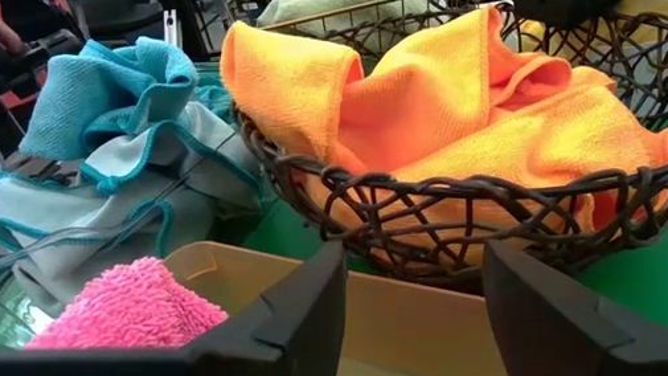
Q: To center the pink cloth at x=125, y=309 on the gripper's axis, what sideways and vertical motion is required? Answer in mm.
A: Left by 84 mm, down by 20 mm
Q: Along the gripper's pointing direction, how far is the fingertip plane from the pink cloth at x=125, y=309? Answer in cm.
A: 1.0 cm
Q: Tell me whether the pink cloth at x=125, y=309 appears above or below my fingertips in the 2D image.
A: Below
